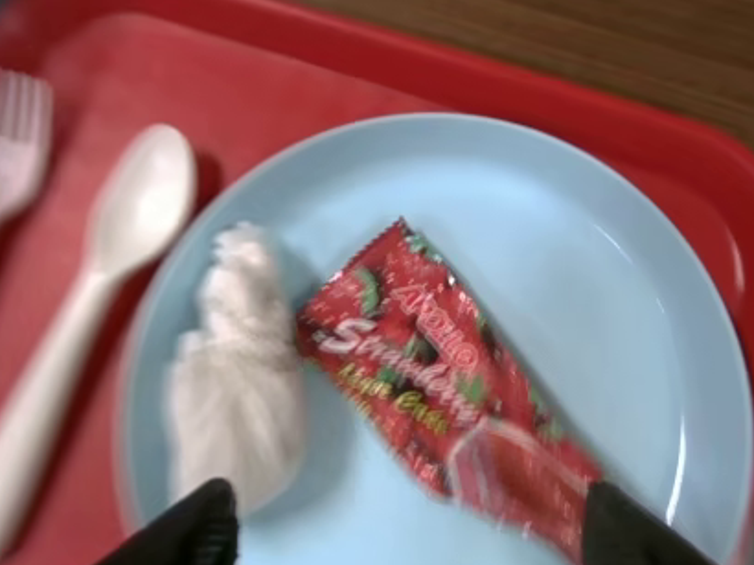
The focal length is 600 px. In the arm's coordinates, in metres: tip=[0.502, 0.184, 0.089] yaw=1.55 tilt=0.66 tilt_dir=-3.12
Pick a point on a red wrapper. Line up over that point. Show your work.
Red wrapper: at (433, 392)
Going straight down, the gripper lands at: (418, 470)
Gap right in the image ≈ 0.004 m
Gap up in the image ≈ 0.023 m
Image right, in the arm's axes = (cos(yaw), sin(yaw)) = (cos(1.55), sin(1.55)) = (0.021, 1.000)
Image up, in the arm's axes = (-sin(yaw), cos(yaw)) = (-1.000, 0.021)
Move = gap right × image right + gap up × image up = 0.004 × (0.021, 1.000) + 0.023 × (-1.000, 0.021) = (-0.023, 0.004) m
Goal = tip + move = (0.502, 0.184) + (-0.023, 0.004) = (0.479, 0.188) m
Distance to move = √((-0.023)² + 0.004²) = 0.023 m
Lined up to begin with (within 0.02 m)? 0.023 ≥ 0.02, so no
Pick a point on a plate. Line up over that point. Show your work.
Plate: at (616, 291)
Going straight down, the gripper lands at: (418, 470)
Gap right in the image ≈ 0.062 m
Gap up in the image ≈ 0.054 m
Image right, in the arm's axes = (cos(yaw), sin(yaw)) = (cos(1.55), sin(1.55)) = (0.021, 1.000)
Image up, in the arm's axes = (-sin(yaw), cos(yaw)) = (-1.000, 0.021)
Move = gap right × image right + gap up × image up = 0.062 × (0.021, 1.000) + 0.054 × (-1.000, 0.021) = (-0.053, 0.063) m
Goal = tip + move = (0.502, 0.184) + (-0.053, 0.063) = (0.449, 0.247) m
Distance to move = √((-0.053)² + 0.063²) = 0.082 m
Lined up to begin with (within 0.02 m)? 0.082 ≥ 0.02, so no
